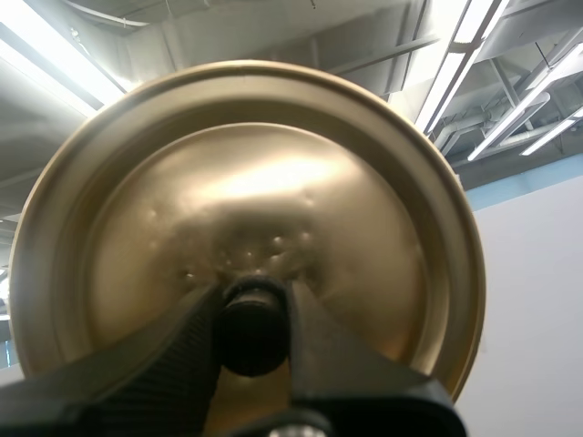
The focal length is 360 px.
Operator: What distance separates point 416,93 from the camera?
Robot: Its depth is about 3.14 m.
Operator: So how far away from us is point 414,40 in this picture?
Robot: Estimated at 2.46 m.
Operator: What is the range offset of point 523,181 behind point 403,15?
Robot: Close to 2.12 m.
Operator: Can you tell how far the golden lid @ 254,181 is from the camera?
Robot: 0.14 m.
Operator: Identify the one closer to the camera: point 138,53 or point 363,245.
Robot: Point 363,245 is nearer.
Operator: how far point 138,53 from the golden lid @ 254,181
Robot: Looks like 2.46 m.
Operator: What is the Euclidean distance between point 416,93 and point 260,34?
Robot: The distance is about 1.59 m.
